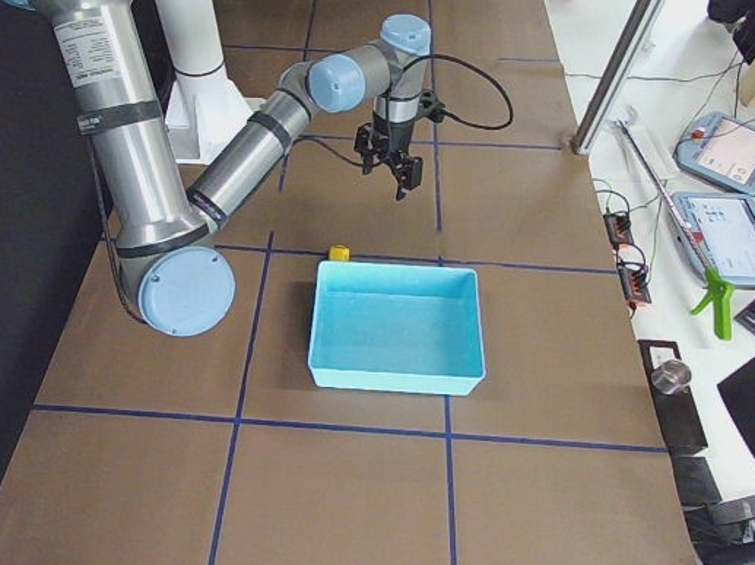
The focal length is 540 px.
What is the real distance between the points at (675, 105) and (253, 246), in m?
1.43
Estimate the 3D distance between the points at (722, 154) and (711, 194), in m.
0.55
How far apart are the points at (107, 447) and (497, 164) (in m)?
1.13
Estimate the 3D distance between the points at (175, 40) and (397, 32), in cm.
64.9
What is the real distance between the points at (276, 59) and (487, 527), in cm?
141.7
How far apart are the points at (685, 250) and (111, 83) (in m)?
1.37
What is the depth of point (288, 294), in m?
1.19
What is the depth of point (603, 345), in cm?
111.6
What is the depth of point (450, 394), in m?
1.05
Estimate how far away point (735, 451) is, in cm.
109.1
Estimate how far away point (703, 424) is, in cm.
107.0
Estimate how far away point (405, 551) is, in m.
0.90
